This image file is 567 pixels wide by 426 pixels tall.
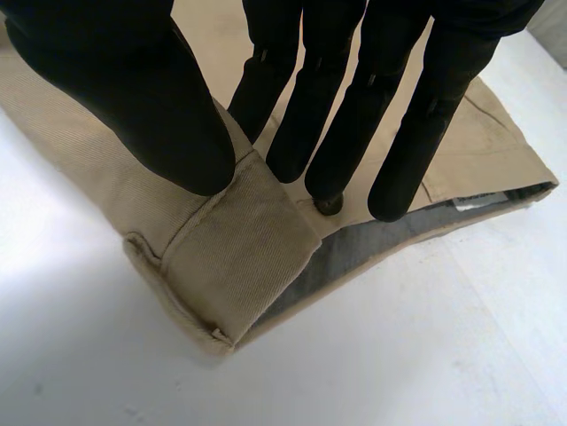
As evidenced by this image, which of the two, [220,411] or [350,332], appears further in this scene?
[350,332]

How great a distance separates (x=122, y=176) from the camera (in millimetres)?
140

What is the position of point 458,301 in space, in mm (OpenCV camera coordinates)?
(107, 55, 209)

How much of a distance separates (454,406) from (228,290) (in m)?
0.134

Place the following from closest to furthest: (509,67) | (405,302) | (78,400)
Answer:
(78,400) < (405,302) < (509,67)

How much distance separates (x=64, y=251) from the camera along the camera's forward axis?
0.451ft

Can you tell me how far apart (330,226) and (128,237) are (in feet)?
0.341

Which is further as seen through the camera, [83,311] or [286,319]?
[286,319]

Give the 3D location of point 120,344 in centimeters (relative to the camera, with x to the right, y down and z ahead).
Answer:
(-6.0, 5.0, 13.0)

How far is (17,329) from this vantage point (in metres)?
0.121

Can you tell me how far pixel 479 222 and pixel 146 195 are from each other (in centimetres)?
23.5

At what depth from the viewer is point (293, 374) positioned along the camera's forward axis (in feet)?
0.493

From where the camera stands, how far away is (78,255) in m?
0.139

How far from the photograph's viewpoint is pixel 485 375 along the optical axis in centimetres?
19.1

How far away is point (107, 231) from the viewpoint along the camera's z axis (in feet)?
0.483

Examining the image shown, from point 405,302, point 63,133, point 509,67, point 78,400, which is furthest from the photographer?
point 509,67

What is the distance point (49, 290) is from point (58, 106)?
0.252ft

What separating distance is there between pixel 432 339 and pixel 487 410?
0.044 m

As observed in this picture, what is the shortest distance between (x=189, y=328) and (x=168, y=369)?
1.6 cm

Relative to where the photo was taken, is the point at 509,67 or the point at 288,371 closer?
the point at 288,371

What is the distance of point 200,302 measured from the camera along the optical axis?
13.7 centimetres

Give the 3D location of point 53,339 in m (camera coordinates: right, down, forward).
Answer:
(-0.081, 0.046, 0.123)

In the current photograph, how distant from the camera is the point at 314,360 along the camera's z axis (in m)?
0.157
